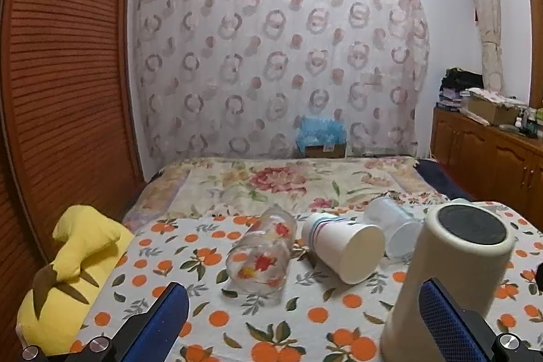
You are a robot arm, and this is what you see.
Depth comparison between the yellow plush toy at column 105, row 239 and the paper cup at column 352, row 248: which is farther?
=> The yellow plush toy, by depth.
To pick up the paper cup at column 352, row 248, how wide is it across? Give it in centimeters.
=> Best guess: 5.9 cm.
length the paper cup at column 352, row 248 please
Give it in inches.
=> About 3.7 in, I think.
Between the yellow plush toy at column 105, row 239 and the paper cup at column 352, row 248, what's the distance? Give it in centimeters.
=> That's roughly 50.1 cm.
